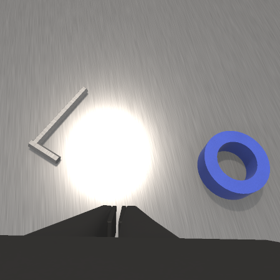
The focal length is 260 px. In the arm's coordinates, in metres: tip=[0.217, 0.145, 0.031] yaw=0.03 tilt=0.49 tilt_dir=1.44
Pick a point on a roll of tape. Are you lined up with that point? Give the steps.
Roll of tape: pixel (245, 153)
Going straight down, the gripper lands at: (117, 229)
Error right in the picture ~ 0.103 m
Error up in the picture ~ 0.060 m
Picture right, in the arm's axes = (cos(yaw), sin(yaw)) = (cos(0.03), sin(0.03)) = (1.000, 0.030)
Picture up, in the arm's axes = (-sin(yaw), cos(yaw)) = (-0.030, 1.000)
Move = error right * picture right + error up * picture up = 0.103 * (1.000, 0.030) + 0.060 * (-0.030, 1.000) = (0.101, 0.063) m
New position = tip + move = (0.217, 0.145) + (0.101, 0.063) = (0.318, 0.208) m
Length of the move = sqrt(0.101**2 + 0.063**2) = 0.119 m
Lined up (within 0.02 m)? 0.119 >= 0.02, so no
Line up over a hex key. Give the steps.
Hex key: pixel (51, 127)
Going straight down, the gripper lands at: (117, 229)
Error right in the picture ~ -0.058 m
Error up in the picture ~ 0.077 m
Picture right, in the arm's axes = (cos(yaw), sin(yaw)) = (cos(0.03), sin(0.03)) = (1.000, 0.030)
Picture up, in the arm's axes = (-sin(yaw), cos(yaw)) = (-0.030, 1.000)
Move = error right * picture right + error up * picture up = -0.058 * (1.000, 0.030) + 0.077 * (-0.030, 1.000) = (-0.060, 0.075) m
New position = tip + move = (0.217, 0.145) + (-0.060, 0.075) = (0.157, 0.220) m
Length of the move = sqrt((-0.060)**2 + 0.075**2) = 0.096 m
Lined up already (within 0.02 m)? 0.096 >= 0.02, so no
